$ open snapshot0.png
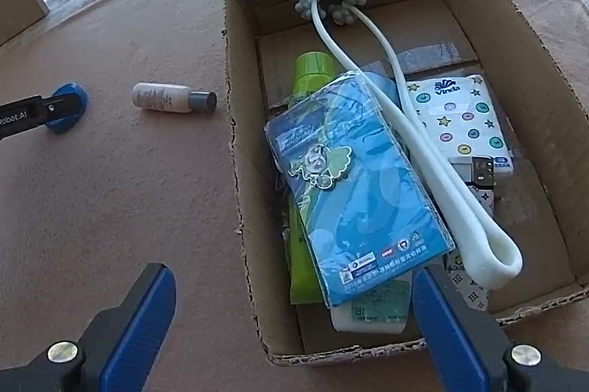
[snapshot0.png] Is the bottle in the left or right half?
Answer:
left
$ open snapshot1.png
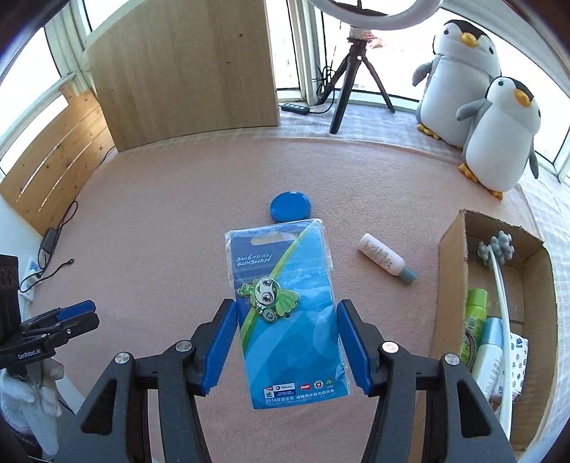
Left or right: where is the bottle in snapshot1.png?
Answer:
right
